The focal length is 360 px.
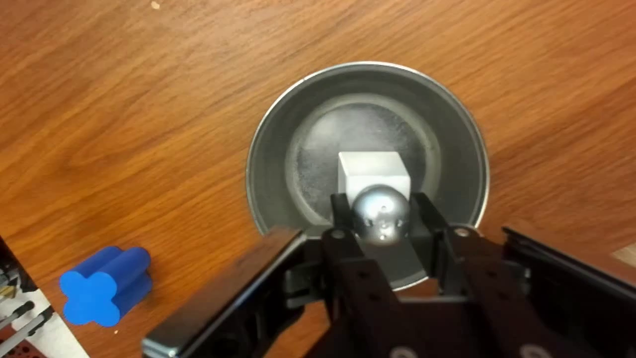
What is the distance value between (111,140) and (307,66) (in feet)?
0.463

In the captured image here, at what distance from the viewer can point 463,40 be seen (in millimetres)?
213

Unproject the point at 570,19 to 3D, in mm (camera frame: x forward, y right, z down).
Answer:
(206, 142, -91)

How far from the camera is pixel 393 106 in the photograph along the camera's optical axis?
220mm

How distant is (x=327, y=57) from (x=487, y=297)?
0.563 ft

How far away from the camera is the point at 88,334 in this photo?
0.924 feet

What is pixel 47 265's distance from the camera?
0.270 metres

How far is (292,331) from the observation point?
0.374 ft

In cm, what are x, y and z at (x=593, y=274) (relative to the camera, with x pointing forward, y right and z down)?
(10.1, 7.6, 2.6)

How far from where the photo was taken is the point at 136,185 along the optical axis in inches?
9.87

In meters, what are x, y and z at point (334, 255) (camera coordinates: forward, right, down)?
(0.116, 0.005, 0.024)

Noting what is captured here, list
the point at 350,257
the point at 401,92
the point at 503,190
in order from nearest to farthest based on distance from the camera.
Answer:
1. the point at 350,257
2. the point at 401,92
3. the point at 503,190

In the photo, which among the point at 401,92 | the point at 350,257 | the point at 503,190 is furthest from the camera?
the point at 503,190

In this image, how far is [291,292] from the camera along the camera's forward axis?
10.3 cm

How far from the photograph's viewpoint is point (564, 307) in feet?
0.340

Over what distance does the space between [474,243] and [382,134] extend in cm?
11.6

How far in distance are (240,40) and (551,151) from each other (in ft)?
0.664

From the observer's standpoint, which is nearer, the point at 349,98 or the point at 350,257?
the point at 350,257

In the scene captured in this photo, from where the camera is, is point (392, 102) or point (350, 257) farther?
point (392, 102)

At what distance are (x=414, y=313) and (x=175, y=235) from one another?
210mm

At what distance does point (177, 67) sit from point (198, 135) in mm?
44

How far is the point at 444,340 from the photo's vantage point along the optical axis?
8.3cm

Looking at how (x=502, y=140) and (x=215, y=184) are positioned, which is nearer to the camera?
(x=502, y=140)
